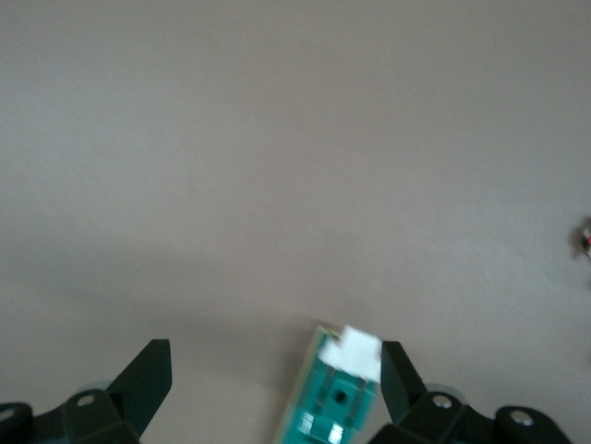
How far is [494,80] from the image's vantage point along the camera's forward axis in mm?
292

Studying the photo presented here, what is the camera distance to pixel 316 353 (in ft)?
0.805

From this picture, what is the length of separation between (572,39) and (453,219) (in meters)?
0.182

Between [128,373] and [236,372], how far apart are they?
165 mm

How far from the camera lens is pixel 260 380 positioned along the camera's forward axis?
0.901 feet

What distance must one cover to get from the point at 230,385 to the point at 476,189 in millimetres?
248

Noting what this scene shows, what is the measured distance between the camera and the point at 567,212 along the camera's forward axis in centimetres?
28.5

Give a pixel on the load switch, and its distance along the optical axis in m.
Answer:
(341,393), 0.231 m

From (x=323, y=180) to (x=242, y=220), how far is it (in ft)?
0.235

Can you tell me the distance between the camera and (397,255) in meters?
0.282

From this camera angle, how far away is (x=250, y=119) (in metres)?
0.288

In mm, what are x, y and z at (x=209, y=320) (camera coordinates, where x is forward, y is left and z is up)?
(277, 69, -73)

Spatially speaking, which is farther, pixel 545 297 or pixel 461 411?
pixel 545 297

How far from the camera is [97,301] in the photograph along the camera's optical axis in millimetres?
278

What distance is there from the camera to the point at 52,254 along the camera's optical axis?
28.0cm

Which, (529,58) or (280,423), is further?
(529,58)

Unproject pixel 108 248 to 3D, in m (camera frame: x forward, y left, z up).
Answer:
(0.281, 0.150, -0.018)

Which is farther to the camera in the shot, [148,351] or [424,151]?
[424,151]
